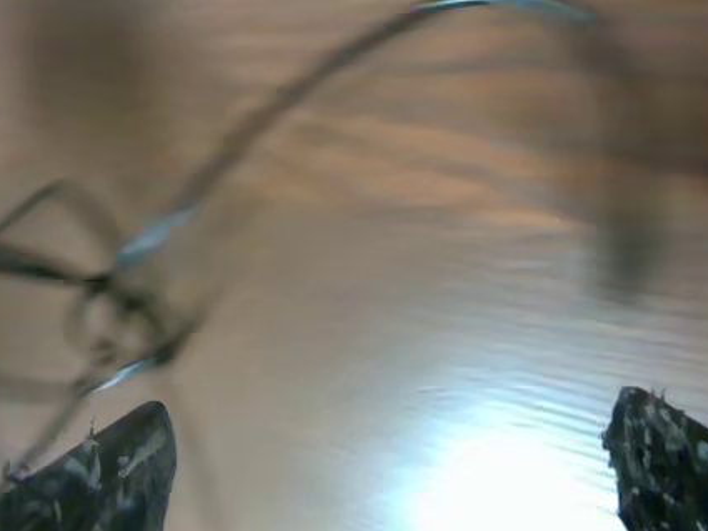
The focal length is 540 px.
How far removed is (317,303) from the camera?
0.725 feet

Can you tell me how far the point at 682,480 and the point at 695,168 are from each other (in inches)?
4.25

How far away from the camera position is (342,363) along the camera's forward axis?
0.214 meters

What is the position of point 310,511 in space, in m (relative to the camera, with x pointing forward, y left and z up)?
(0.222, 0.017, -0.101)

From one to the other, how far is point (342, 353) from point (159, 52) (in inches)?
7.23

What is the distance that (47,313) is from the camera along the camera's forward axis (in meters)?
0.335

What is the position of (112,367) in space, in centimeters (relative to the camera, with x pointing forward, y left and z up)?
(29.8, 13.0, -5.5)

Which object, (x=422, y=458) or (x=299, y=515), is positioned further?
(x=299, y=515)

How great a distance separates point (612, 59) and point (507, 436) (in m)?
0.124

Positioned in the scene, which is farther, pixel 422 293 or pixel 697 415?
pixel 422 293

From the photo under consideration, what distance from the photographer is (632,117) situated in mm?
157

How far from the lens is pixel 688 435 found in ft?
0.244

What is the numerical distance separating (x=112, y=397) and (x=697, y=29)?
30.6cm

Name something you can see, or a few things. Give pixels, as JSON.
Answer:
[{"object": "cable", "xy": [517, 0]}]

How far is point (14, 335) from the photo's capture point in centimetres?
35.6

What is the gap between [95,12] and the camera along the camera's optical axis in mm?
310

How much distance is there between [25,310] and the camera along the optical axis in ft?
1.143

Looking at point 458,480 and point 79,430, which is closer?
point 458,480
